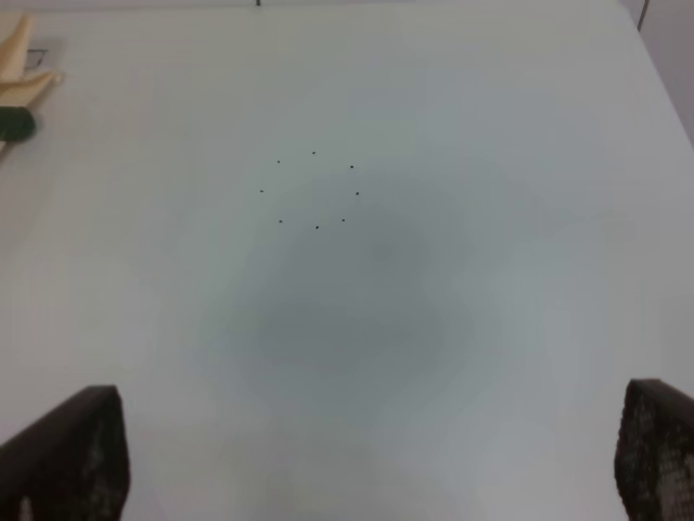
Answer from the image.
Measured point to point, the surface at (293, 364) and the surface at (435, 428) are 94 millimeters apart.
Of the surface at (103, 294) and the surface at (435, 428), nearest the camera position is the surface at (435, 428).
Taking depth into account, the surface at (514, 189) and the surface at (240, 137) are 228 millimeters apart.
From where the picture was taken, the surface at (293, 364) is about 409 millimeters away.
